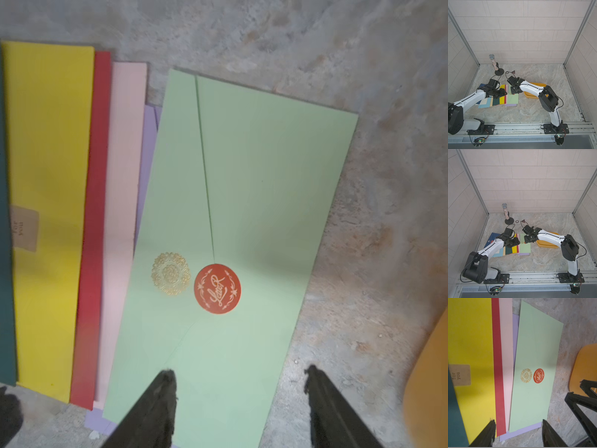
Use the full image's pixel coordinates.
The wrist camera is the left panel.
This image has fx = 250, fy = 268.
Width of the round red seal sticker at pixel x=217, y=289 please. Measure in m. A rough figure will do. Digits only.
0.03

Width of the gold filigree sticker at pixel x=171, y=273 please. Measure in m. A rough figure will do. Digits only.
0.03

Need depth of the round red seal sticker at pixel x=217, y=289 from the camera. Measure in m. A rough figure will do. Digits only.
0.16

